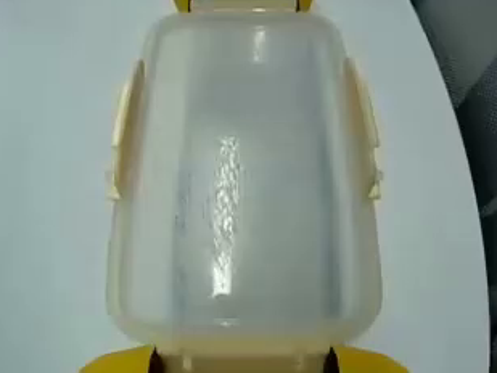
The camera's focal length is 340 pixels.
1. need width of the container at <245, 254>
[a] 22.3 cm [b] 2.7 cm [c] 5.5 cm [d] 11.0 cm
d
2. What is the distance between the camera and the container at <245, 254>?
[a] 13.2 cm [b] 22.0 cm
a
